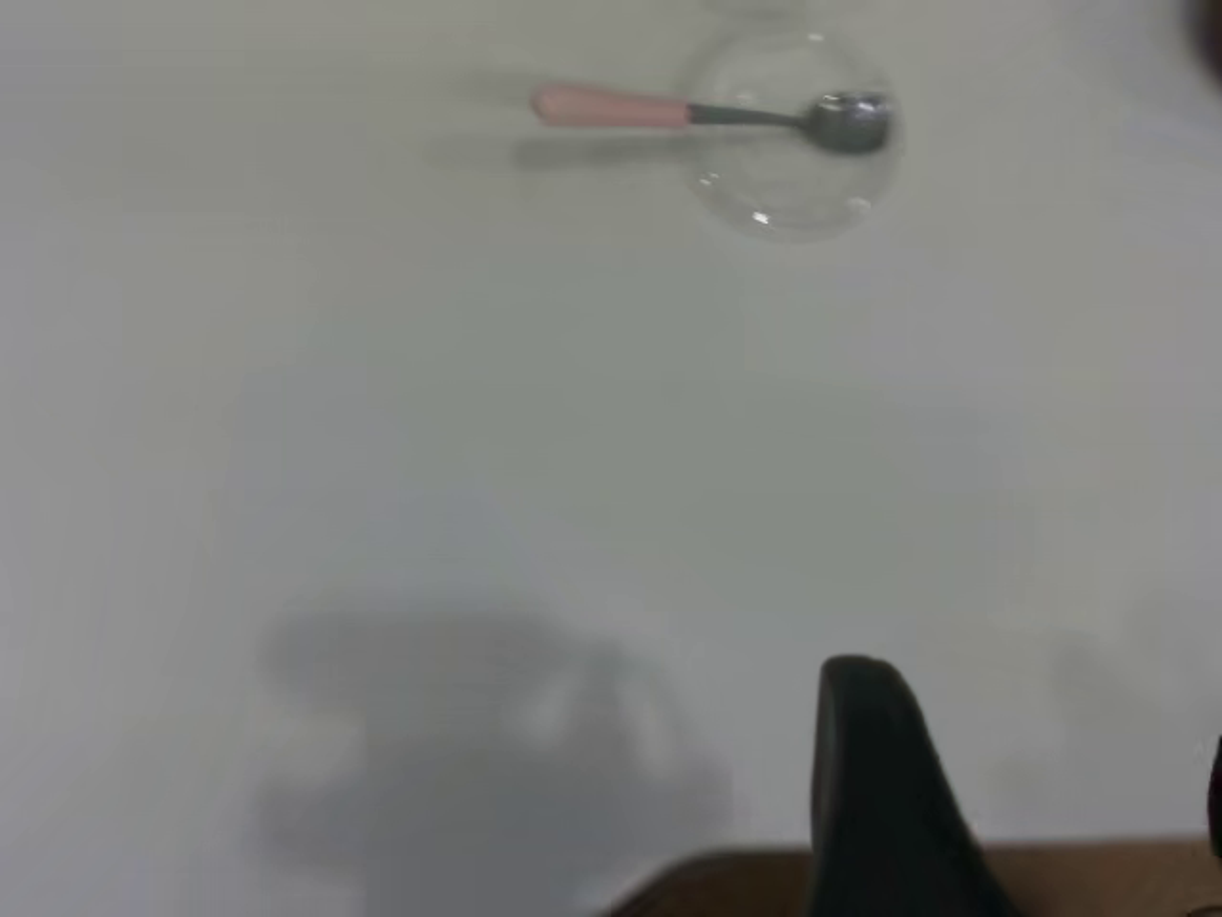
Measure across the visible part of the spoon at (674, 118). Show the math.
True size: about 14.0 cm
Edges: (537, 115), (890, 123)
Size in the image = sqrt((890 - 537)^2 + (123 - 115)^2) = 353 px
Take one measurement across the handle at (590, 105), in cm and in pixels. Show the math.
True size: about 5.9 cm
Edges: (533, 104), (687, 109)
Size in the image = sqrt((687 - 533)^2 + (109 - 104)^2) = 154 px
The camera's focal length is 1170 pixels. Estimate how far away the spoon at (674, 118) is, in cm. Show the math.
Depth = focal length * true size / size in the image = 1170 * 14.0 / 353 = 46.4 cm
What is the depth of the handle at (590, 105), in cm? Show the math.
Depth = focal length * true size / size in the image = 1170 * 5.9 / 154 = 44.8 cm
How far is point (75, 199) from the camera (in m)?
0.430
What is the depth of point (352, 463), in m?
0.427
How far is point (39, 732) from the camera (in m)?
0.403
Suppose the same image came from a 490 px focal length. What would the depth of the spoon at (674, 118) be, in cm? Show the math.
Depth = focal length * true size / size in the image = 490 * 14.0 / 353 = 19.4 cm
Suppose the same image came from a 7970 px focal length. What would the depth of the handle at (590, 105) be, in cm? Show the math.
Depth = focal length * true size / size in the image = 7970 * 5.9 / 154 = 305.3 cm
